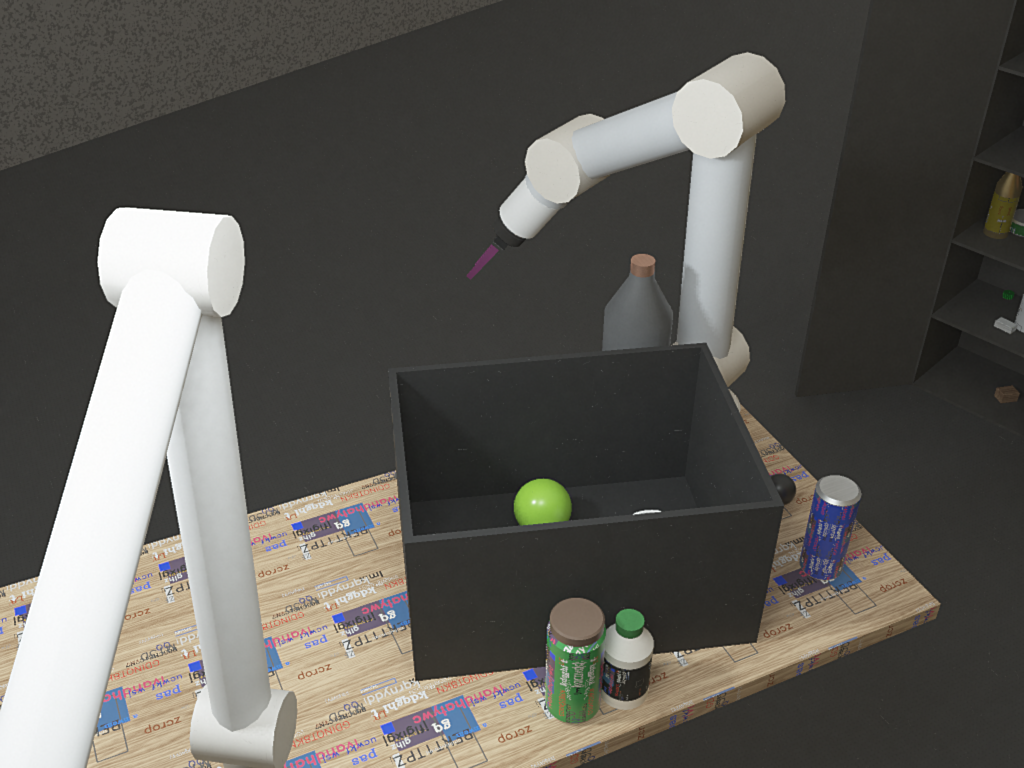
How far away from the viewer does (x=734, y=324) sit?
321.3 centimetres

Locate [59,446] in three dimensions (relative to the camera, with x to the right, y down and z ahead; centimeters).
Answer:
(-110.0, 15.2, 279.0)

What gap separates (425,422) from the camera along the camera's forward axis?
1.448 meters

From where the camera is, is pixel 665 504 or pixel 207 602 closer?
pixel 207 602

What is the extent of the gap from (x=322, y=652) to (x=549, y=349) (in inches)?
73.15

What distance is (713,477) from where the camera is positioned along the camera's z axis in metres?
1.432

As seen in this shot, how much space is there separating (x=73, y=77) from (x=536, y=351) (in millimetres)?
2062

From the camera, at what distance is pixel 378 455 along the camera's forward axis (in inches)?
108.91

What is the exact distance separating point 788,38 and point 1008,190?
2.510 m

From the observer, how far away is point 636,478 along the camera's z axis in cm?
155.9

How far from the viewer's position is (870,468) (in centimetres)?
273.3

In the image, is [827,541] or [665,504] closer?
[827,541]

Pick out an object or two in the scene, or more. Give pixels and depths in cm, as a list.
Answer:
- jar (575,660): 118.3 cm

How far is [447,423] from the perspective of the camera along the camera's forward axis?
1454 mm

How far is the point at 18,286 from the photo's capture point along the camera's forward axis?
3360 mm

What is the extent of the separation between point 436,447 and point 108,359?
2.475 ft

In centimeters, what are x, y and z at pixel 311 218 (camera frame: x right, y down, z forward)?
(-64.3, -53.1, 368.4)

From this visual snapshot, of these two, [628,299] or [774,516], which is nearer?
[774,516]
